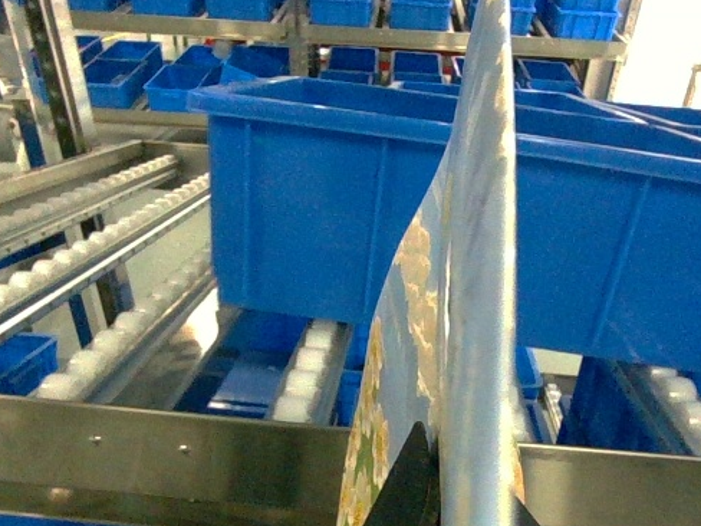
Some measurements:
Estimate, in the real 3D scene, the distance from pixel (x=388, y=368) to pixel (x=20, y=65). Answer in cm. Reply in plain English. Somewhere around 111.7 cm.
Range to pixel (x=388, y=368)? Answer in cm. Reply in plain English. 15.1 cm from the camera.
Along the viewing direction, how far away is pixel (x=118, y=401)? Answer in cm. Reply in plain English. 45.7 cm or so.
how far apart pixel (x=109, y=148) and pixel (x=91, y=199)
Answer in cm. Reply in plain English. 23.2 cm
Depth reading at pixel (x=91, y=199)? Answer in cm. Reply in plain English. Around 98.8 cm.
